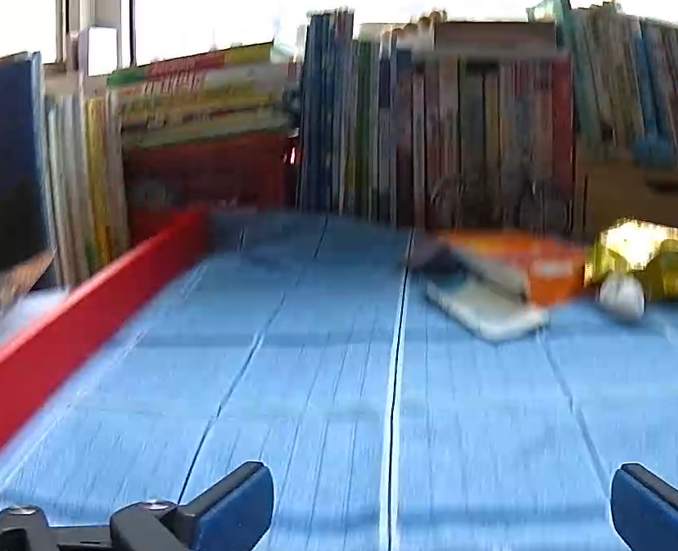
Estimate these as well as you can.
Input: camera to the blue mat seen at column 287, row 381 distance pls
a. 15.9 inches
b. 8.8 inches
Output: a
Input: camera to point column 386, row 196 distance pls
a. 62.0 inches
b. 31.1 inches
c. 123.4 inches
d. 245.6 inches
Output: b
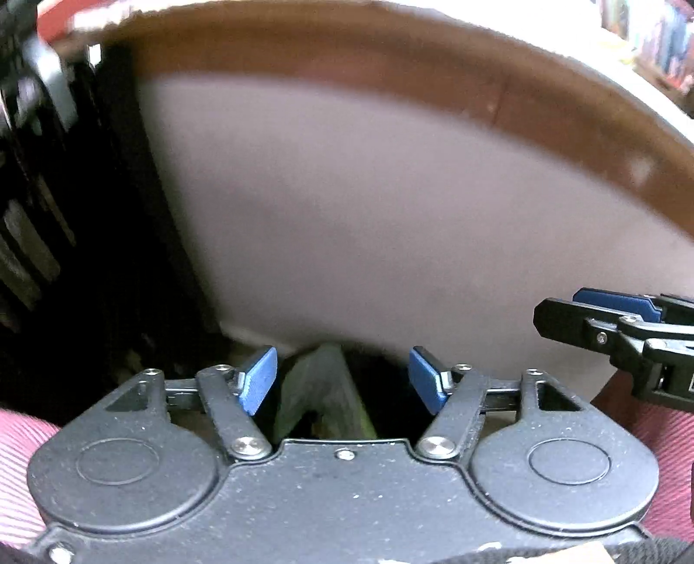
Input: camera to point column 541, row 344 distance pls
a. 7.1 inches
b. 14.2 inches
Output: b
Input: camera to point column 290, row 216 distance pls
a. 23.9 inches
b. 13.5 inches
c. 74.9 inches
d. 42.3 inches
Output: b
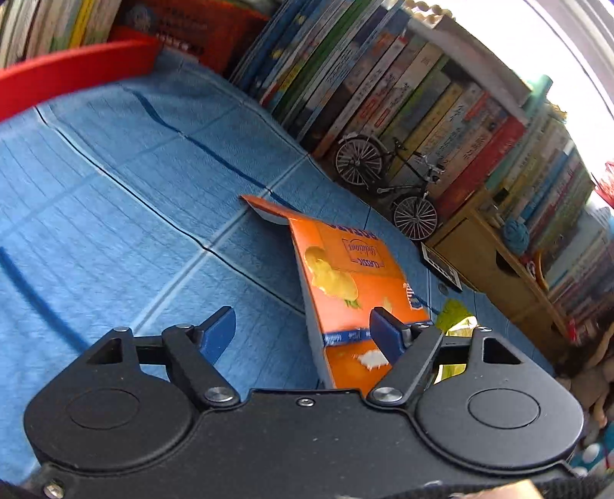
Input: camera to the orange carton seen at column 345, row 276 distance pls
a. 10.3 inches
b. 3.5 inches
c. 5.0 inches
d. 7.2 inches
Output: d
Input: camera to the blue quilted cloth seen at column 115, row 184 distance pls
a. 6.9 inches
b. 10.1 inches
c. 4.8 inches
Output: a
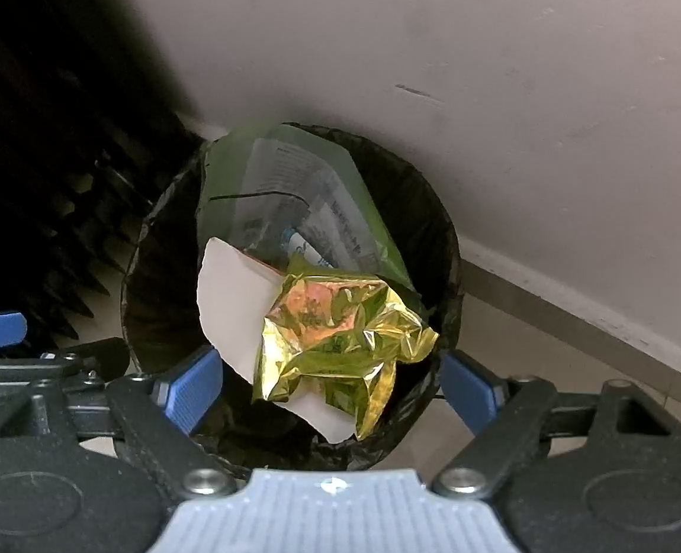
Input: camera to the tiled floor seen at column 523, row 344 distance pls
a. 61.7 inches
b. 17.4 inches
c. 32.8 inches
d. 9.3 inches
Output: b
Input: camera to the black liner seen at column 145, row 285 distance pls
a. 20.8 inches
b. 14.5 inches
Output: b
